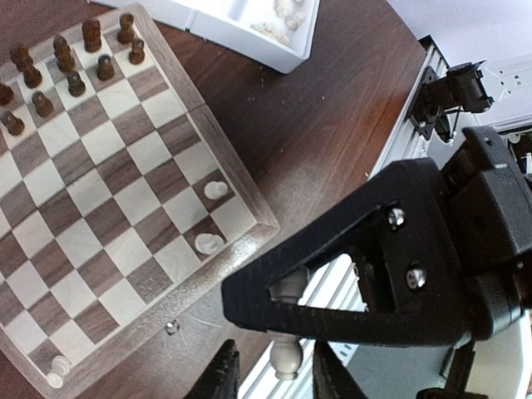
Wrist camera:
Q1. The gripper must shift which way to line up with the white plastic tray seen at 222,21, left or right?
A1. left

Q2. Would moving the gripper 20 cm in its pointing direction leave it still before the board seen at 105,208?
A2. no

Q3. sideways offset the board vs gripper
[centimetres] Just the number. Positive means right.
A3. -13.8

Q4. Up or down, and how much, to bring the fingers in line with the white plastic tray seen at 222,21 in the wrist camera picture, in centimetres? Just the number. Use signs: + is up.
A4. 16.2

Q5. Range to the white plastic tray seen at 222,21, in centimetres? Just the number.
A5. 24.3

